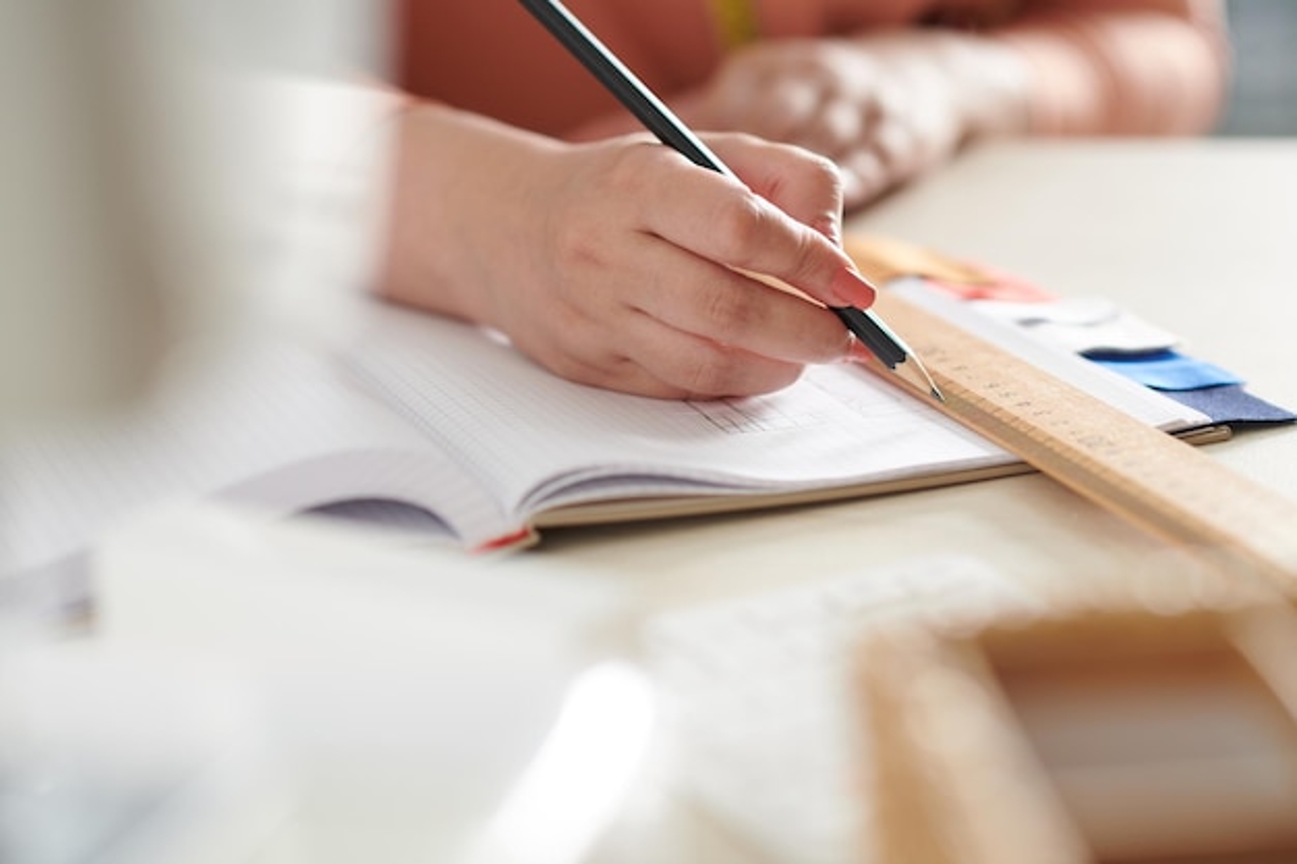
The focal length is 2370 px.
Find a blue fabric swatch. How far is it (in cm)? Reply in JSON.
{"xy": [1167, 369], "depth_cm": 68.0}
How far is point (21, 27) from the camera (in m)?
0.34
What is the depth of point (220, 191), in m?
0.35
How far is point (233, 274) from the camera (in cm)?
36.0
